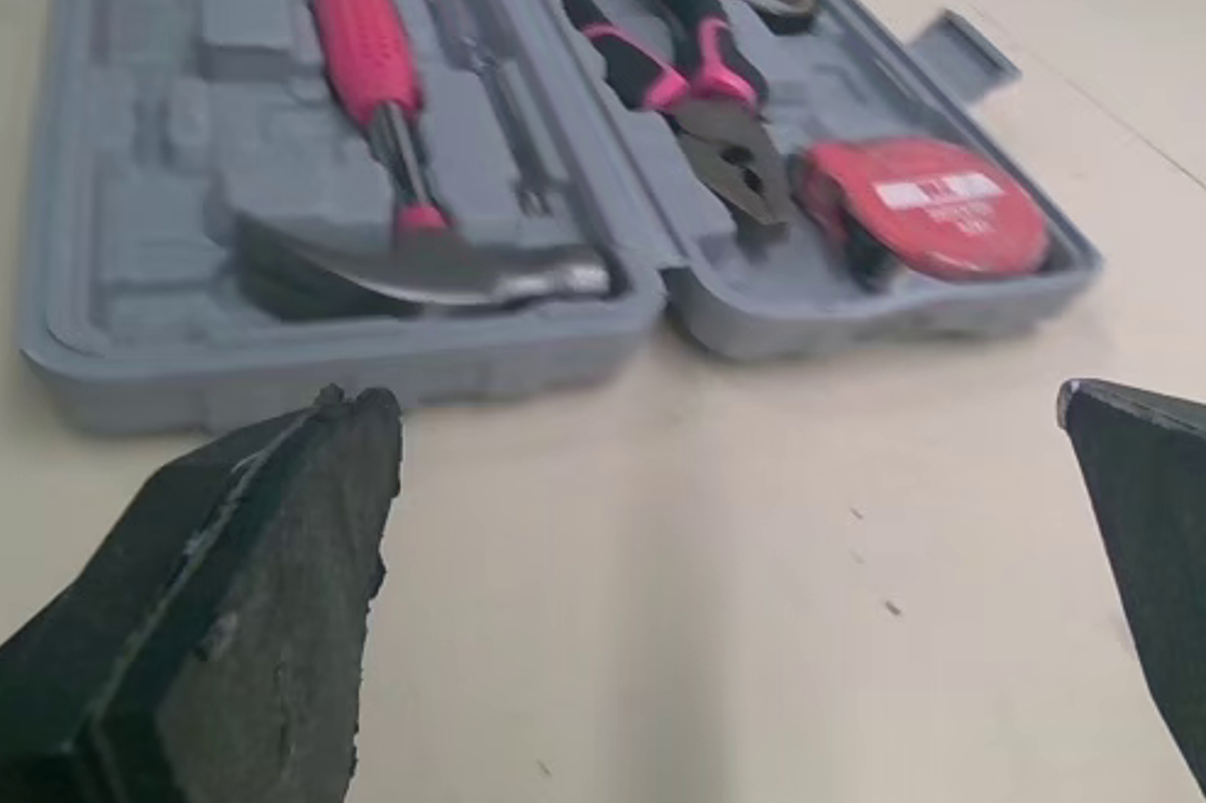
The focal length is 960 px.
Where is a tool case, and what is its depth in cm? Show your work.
Pixel: (191, 120)
Edges: (36, 150), (1084, 240)
Size in pixels = sqrt((1084 - 36)^2 + (240 - 150)^2) = 1052 px
True size: about 24.8 cm
Depth = focal length * true size / size in pixels = 960 * 24.8 / 1052 = 22.6 cm
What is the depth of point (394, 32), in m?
0.255
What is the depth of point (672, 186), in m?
0.238
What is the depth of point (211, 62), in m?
0.234
